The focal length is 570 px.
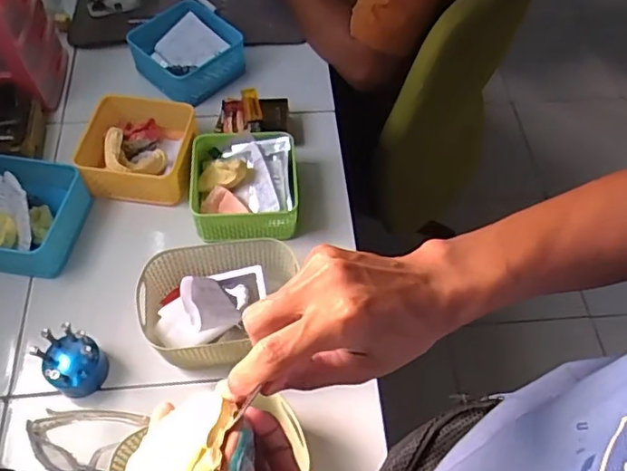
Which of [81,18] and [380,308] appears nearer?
[380,308]

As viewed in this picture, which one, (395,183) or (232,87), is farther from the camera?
(395,183)

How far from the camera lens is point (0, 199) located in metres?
0.700

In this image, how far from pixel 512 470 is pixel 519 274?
132 millimetres

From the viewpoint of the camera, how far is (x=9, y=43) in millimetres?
735

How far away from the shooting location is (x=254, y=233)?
2.311ft

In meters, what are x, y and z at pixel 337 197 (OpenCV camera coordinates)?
(0.033, -0.052, 0.791)

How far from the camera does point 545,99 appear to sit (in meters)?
1.915

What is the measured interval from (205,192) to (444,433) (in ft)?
1.363

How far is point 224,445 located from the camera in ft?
0.877

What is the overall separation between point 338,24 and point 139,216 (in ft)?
1.339

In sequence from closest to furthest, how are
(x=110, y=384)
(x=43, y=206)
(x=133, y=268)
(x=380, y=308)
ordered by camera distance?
(x=380, y=308)
(x=110, y=384)
(x=43, y=206)
(x=133, y=268)

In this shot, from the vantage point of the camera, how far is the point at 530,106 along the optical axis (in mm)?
1915

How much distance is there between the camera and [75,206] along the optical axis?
704 mm

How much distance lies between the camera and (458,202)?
1487mm

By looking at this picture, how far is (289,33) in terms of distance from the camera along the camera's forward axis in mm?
919

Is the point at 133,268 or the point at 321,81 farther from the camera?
the point at 321,81

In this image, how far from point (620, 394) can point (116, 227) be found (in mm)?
651

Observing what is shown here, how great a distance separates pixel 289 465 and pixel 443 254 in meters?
0.157

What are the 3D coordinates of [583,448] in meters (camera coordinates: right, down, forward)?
(0.154, 0.122, 0.326)

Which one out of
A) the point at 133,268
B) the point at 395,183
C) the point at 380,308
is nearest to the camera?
the point at 380,308

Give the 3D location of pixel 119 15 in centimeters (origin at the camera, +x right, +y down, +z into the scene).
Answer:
(-32.0, -36.2, 93.9)

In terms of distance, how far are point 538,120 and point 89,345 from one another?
177.7 centimetres
